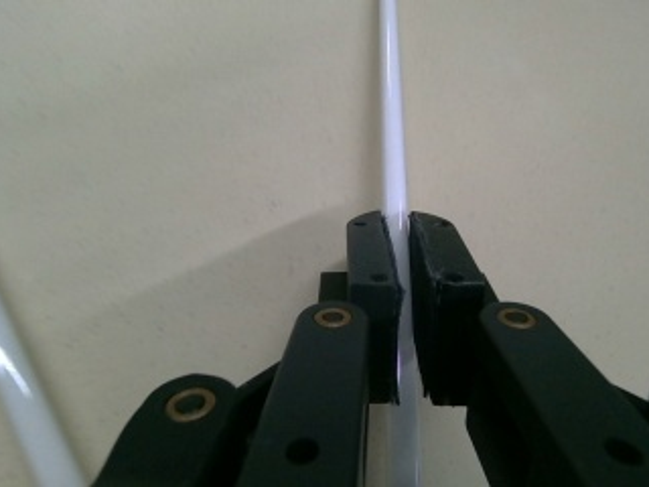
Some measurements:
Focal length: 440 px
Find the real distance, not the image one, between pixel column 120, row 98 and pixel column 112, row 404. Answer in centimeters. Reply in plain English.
The distance separating pixel column 120, row 98 and pixel column 112, row 404 is roughly 7.3 cm.
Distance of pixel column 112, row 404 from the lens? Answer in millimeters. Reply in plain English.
The distance from the camera to pixel column 112, row 404 is 91 mm.
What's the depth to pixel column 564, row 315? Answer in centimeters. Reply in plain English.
The estimated depth of pixel column 564, row 315 from the camera is 12.3 cm.
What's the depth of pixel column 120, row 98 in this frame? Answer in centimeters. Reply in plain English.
In camera coordinates, pixel column 120, row 98 has a depth of 11.4 cm.
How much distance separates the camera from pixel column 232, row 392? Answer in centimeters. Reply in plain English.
The camera is separated from pixel column 232, row 392 by 6.2 cm.
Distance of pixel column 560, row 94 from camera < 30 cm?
Yes.
